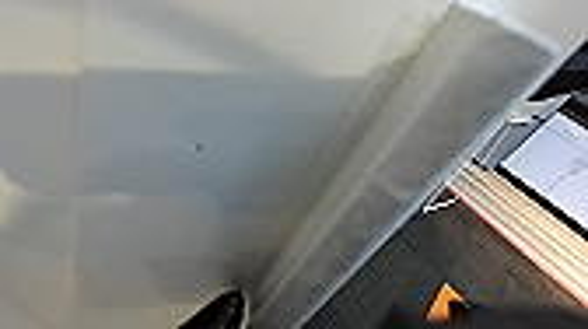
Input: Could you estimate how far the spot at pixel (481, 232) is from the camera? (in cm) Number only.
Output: 223
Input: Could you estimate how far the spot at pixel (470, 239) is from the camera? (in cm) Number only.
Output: 211
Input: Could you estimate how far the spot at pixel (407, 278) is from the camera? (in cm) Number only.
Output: 159
